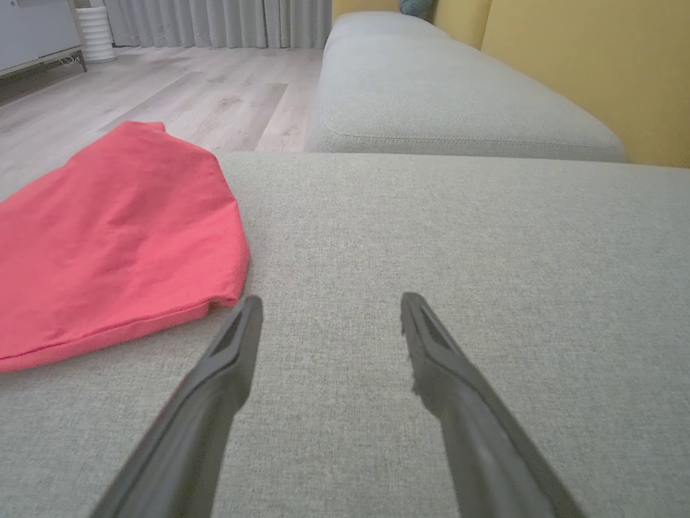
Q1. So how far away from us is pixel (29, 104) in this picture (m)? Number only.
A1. 1.792

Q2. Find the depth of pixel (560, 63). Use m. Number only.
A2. 0.895

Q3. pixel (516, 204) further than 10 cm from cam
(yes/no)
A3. Yes

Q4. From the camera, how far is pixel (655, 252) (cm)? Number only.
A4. 26.1

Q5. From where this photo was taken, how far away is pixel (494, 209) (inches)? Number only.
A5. 11.9

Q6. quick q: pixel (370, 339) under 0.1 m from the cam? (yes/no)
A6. No

